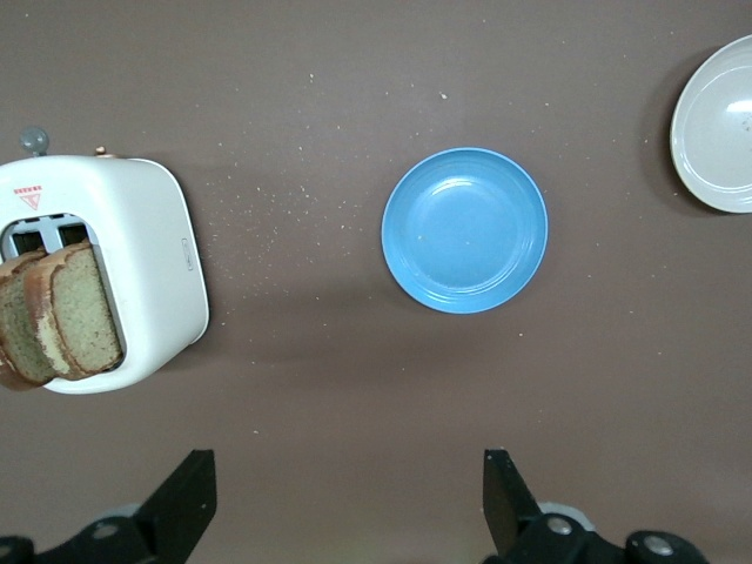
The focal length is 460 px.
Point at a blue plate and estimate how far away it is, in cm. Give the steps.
Location: (464, 229)
Opposite edges: (381, 230), (548, 230)
Apparent size = 548 - 381 = 167 px
Physical size ≈ 19.9 cm
Depth = focal length * physical size / apparent size = 460 * 19.9 / 167 = 54.8 cm
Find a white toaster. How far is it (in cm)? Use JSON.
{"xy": [147, 235], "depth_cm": 44.0}
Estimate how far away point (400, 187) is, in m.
0.533
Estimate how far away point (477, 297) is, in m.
0.568
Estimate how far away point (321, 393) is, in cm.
60.9
